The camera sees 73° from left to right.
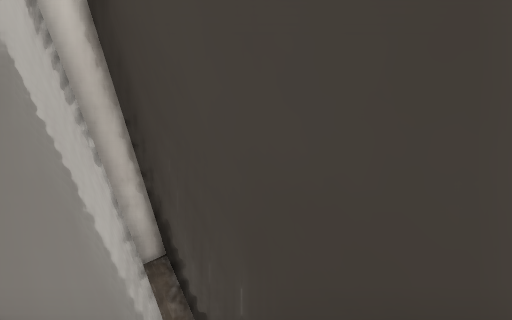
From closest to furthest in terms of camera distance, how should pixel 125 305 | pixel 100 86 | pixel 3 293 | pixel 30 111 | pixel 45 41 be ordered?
1. pixel 3 293
2. pixel 30 111
3. pixel 125 305
4. pixel 45 41
5. pixel 100 86

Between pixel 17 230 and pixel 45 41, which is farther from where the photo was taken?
pixel 45 41

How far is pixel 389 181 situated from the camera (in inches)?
4.28

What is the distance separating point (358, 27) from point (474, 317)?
0.088 meters

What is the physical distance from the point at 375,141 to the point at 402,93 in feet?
0.065

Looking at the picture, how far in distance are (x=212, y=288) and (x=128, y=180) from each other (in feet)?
2.295

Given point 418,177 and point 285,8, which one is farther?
point 285,8

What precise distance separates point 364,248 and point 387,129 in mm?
54

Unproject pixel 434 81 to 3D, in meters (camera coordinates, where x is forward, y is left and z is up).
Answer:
(0.083, -0.043, 0.019)

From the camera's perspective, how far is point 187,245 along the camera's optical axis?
2.166ft

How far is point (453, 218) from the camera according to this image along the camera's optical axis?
0.092 meters

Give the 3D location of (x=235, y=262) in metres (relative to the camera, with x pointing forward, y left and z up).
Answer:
(0.342, 0.020, -0.102)

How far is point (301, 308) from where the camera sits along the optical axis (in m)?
0.219

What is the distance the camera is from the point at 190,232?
1.839ft

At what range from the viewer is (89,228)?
21.6 centimetres

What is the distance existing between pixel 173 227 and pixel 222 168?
0.561m

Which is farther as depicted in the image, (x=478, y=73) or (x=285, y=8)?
(x=285, y=8)

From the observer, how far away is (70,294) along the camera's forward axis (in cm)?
11.1

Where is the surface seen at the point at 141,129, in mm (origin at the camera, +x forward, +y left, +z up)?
(690, 230, 61)

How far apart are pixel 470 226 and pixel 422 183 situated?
1.6cm

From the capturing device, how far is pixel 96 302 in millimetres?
149

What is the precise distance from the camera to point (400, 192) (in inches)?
4.17

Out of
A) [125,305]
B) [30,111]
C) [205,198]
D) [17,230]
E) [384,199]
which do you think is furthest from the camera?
[205,198]
